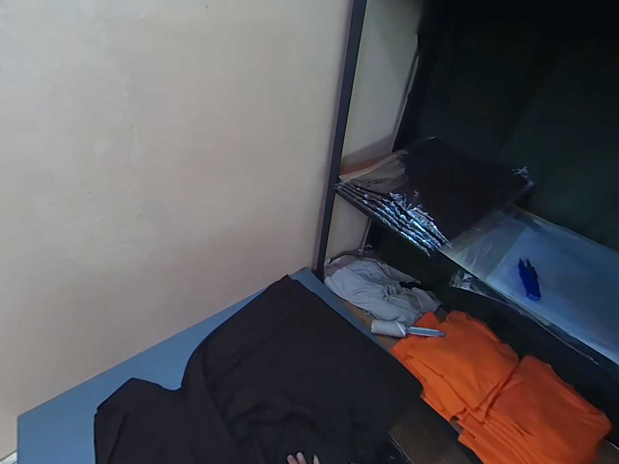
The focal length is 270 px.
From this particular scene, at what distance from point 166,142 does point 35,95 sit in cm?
17.1

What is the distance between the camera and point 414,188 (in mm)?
856

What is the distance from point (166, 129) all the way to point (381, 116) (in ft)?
2.02

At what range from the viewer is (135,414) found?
0.63 meters

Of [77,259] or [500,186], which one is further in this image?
[500,186]

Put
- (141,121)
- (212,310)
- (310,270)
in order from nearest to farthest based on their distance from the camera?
1. (141,121)
2. (212,310)
3. (310,270)

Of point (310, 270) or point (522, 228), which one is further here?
point (310, 270)

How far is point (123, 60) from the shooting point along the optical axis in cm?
38.4

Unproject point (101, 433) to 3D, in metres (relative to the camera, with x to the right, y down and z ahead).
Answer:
(-0.456, 0.441, 0.595)

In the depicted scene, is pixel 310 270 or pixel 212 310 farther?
pixel 310 270

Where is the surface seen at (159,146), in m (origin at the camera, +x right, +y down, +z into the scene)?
(-0.268, -0.153, 0.485)

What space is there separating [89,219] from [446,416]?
0.93 m

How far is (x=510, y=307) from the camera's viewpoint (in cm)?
42.3

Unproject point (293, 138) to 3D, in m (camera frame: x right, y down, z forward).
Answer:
(-0.041, -0.233, 0.677)

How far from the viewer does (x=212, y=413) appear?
634mm

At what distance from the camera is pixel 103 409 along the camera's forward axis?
2.052ft

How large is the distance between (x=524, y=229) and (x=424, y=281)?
0.50m

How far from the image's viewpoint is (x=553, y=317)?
0.41 meters

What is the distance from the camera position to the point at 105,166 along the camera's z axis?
0.44 m

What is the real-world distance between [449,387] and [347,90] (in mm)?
793

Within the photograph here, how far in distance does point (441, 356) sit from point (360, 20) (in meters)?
0.84

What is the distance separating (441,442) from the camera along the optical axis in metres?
0.98

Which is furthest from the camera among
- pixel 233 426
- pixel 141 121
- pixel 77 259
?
pixel 233 426
